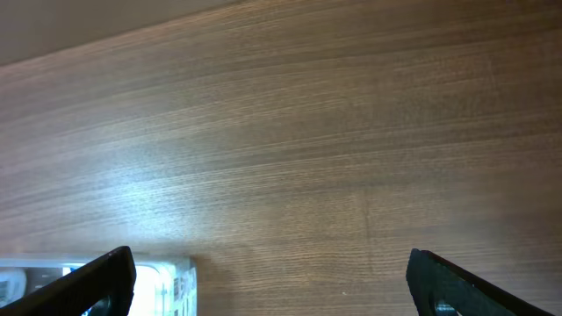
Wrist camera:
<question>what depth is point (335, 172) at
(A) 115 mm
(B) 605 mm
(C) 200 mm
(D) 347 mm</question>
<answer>D</answer>
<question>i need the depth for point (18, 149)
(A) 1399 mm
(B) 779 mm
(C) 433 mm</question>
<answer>C</answer>
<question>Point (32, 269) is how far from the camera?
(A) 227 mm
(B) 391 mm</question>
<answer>B</answer>
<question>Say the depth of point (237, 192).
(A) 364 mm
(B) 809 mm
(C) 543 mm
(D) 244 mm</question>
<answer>A</answer>
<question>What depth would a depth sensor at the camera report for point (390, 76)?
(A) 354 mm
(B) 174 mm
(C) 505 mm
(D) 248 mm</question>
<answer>A</answer>
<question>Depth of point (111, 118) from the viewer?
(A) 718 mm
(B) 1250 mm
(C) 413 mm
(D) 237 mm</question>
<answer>C</answer>
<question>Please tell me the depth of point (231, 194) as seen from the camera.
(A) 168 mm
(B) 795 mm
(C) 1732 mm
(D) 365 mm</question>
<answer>D</answer>
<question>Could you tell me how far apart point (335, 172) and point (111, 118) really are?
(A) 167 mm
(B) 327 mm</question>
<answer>B</answer>
